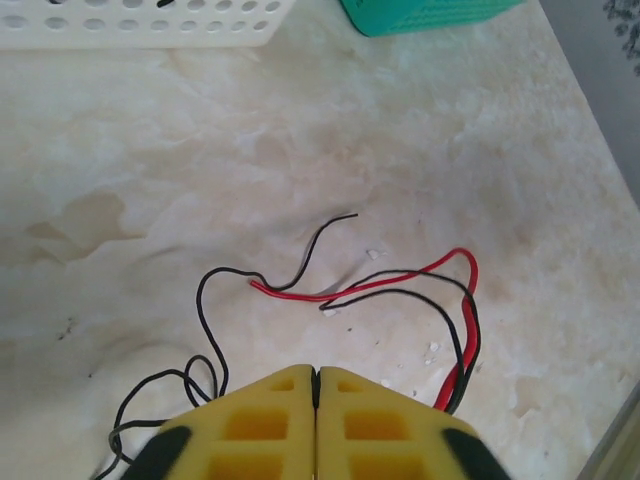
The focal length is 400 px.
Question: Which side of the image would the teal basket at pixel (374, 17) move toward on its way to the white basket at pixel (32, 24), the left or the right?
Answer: left

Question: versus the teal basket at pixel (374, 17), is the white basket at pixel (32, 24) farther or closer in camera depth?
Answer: closer

